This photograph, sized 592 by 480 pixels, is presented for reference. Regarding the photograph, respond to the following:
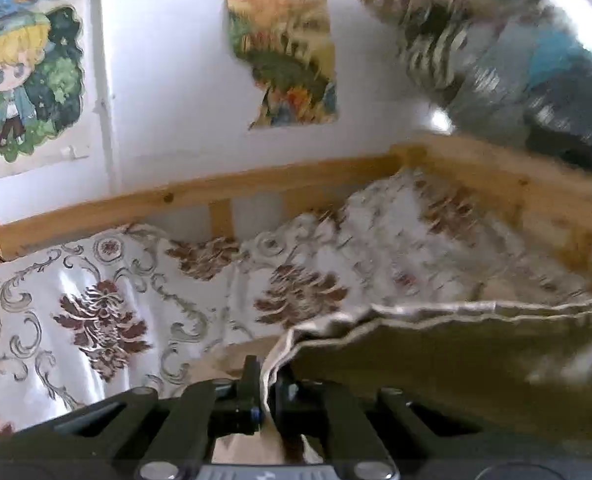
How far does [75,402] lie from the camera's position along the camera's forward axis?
35.5 cm

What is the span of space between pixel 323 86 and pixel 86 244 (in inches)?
25.80

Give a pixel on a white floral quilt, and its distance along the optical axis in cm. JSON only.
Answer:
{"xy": [90, 310], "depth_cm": 49.5}

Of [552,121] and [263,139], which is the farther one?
[263,139]

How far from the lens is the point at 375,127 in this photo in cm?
95.0

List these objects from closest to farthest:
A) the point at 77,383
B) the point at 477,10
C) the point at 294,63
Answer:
the point at 77,383, the point at 477,10, the point at 294,63

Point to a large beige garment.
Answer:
(460, 354)

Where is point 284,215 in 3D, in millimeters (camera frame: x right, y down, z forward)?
(-25, -58, 851)

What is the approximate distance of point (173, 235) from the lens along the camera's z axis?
755 mm

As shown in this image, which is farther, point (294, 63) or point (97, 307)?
point (294, 63)

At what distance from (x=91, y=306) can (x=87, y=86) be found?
46.9 cm

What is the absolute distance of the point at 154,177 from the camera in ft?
2.47

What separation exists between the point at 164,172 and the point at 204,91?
0.660ft

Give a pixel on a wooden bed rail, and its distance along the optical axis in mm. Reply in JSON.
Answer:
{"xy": [213, 192], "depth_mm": 761}

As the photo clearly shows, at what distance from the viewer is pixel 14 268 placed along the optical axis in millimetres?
486

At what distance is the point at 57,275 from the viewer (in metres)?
0.50

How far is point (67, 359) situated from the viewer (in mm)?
397

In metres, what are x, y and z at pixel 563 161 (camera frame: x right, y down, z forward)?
(0.503, -0.161, 0.540)

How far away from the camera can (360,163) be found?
2.917 feet

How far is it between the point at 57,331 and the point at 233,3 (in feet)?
2.49
